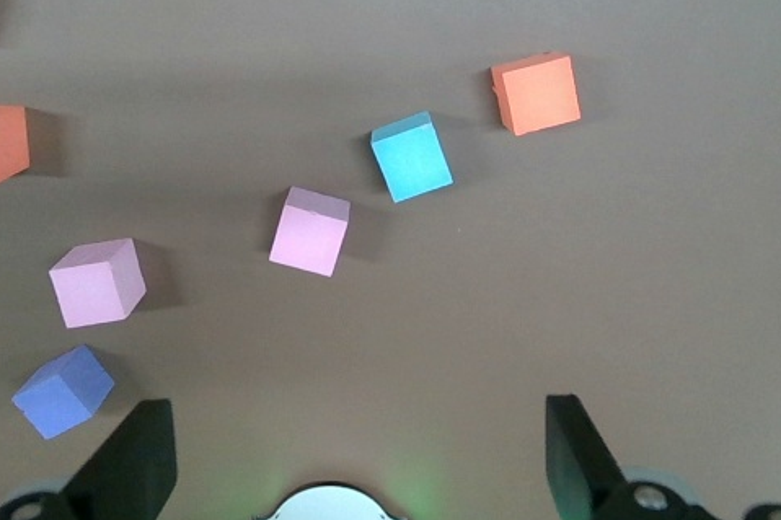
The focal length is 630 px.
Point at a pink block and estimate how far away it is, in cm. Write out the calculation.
Position in the image: (100, 286)
Edge pixels: (88, 245), (109, 322)
Size in the image = √((109 - 88)² + (322 - 245)²) = 80 px
Actual size ≈ 8.2 cm
Distance = focal length × actual size / size in the image = 630 × 8.2 / 80 = 64.6 cm
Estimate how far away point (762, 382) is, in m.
0.723
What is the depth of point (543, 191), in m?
0.650
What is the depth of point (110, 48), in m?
0.597
